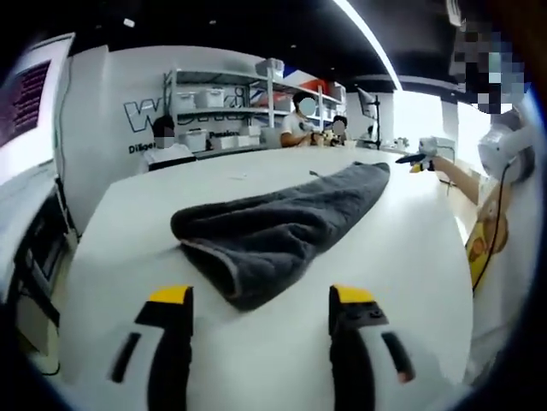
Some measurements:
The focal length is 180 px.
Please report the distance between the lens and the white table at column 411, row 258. Around 0.5 feet.
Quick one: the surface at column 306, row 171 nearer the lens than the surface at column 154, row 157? Yep
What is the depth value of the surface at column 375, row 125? I'd say 6.6 feet.
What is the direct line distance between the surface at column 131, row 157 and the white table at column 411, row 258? Approximately 8.7 feet.
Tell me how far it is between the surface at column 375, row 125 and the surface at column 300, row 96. roughly 3.7 feet
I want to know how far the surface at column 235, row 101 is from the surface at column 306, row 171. Around 9.3 feet, point to point.
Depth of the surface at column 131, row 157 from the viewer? Somewhere near 5.8 feet.
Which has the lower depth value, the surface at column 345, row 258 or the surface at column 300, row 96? The surface at column 345, row 258, it seems.
